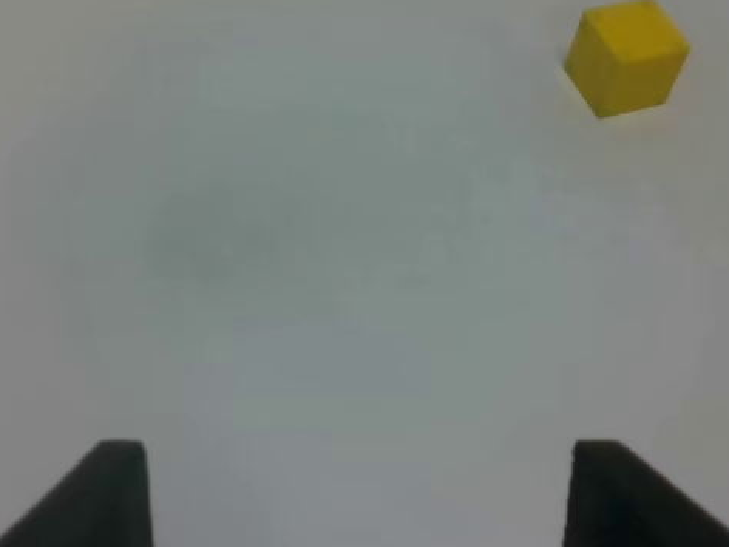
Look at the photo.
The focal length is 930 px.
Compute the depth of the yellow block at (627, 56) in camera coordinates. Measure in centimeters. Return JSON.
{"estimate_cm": 45.1}
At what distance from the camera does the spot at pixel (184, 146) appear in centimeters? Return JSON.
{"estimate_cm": 44.7}
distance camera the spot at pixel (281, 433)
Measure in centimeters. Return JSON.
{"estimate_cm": 36.0}
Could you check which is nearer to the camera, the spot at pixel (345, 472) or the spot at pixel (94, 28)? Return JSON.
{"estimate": "spot at pixel (345, 472)"}
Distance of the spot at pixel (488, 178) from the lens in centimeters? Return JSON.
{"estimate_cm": 44.5}
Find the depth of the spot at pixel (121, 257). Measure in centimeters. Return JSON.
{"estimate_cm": 40.6}
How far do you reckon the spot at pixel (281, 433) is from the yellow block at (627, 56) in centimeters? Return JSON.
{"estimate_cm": 24.6}
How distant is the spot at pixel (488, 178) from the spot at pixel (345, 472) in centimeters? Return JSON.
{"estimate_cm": 16.5}
